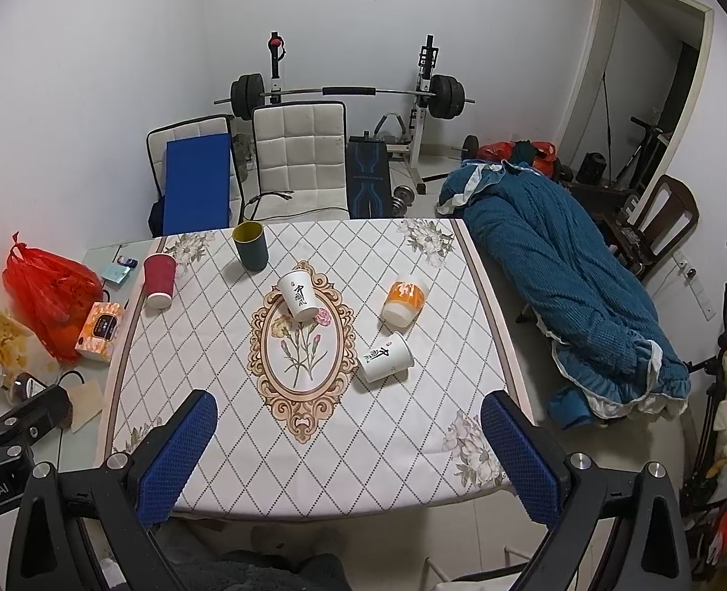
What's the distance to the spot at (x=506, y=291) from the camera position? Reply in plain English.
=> Estimated at 5.4 ft.
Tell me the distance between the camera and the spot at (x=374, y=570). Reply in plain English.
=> 2.8 ft.
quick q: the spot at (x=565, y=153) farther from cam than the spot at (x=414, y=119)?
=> yes
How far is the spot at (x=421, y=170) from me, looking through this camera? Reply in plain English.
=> Depth: 7.9 ft.
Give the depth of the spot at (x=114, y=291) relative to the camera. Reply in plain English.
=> 2.2 ft from the camera.
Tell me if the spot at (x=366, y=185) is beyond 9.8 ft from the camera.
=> no
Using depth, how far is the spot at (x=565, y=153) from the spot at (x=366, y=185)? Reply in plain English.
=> About 7.6 ft apart.
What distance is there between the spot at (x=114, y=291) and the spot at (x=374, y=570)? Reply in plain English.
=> approx 4.2 ft
